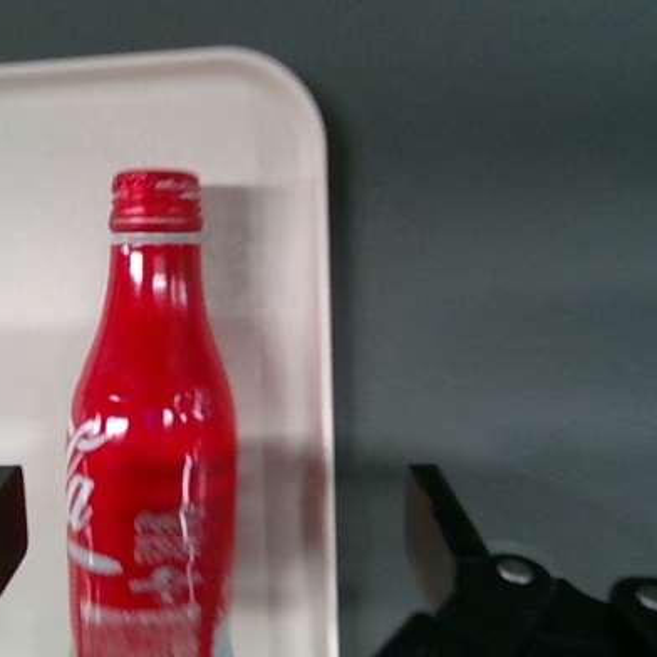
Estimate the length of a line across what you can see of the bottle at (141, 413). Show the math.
Real size ~ 5.1 cm
Edges: (71, 413), (233, 413)
Size in the image = 233 - 71 = 162 px
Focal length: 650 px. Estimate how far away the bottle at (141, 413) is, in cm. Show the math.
Distance = focal length * real size / size in the image = 650 * 5.1 / 162 = 20.5 cm
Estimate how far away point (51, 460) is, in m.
0.250
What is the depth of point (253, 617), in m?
0.239
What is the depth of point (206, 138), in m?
0.245
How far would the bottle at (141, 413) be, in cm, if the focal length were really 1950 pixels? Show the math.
Distance = focal length * real size / size in the image = 1950 * 5.1 / 162 = 61.4 cm
